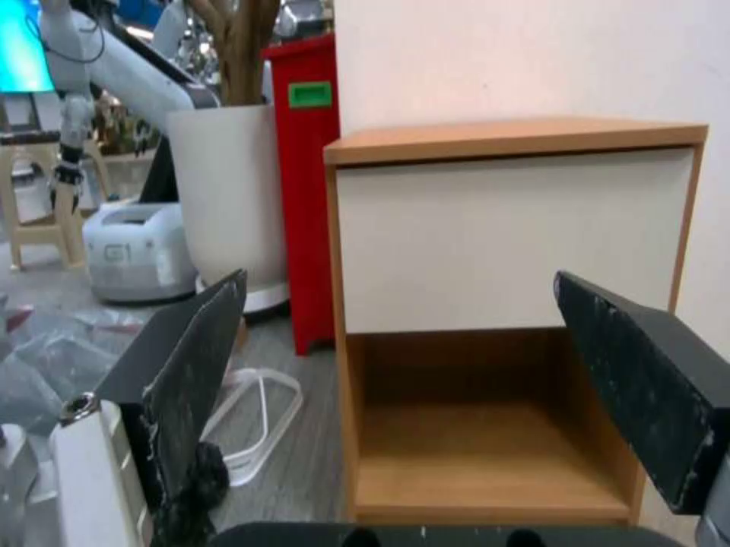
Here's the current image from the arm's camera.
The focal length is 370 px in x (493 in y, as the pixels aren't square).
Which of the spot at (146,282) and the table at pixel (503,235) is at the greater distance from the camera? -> spot at (146,282)
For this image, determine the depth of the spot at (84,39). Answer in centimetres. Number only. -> 121.4
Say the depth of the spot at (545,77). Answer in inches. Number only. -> 25.6
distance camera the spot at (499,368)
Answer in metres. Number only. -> 0.766
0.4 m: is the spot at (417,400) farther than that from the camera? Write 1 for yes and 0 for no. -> 1
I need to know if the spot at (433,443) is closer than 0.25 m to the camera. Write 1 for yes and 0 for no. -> 0
